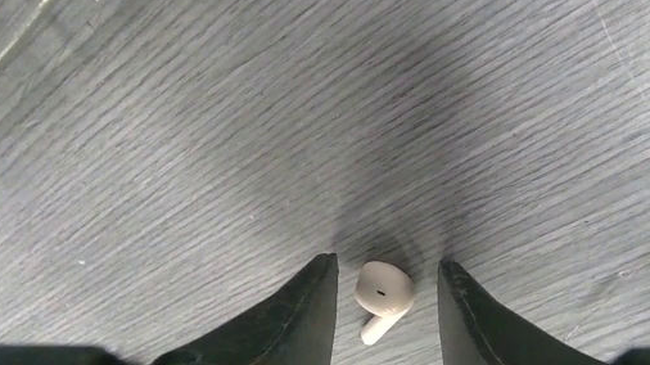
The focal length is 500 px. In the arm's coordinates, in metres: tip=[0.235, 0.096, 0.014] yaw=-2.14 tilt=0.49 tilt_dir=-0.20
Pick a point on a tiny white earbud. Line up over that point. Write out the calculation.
Tiny white earbud: pixel (386, 293)
Going straight down, the gripper lands at: (385, 270)
Error right in the picture ≈ 0.001 m
Error up in the picture ≈ -0.005 m
Picture right, in the arm's axes = (cos(yaw), sin(yaw)) = (cos(-2.14), sin(-2.14)) = (-0.539, -0.842)
Picture up, in the arm's axes = (-sin(yaw), cos(yaw)) = (0.842, -0.539)
Move = error right * picture right + error up * picture up = 0.001 * (-0.539, -0.842) + (-0.005) * (0.842, -0.539) = (-0.005, 0.002) m
Target = tip + move = (0.235, 0.096) + (-0.005, 0.002) = (0.230, 0.098) m
Length of the move = sqrt((-0.005)^2 + 0.002^2) = 0.005 m
Lined up before the move (within 0.02 m)? 0.005 < 0.02, so yes
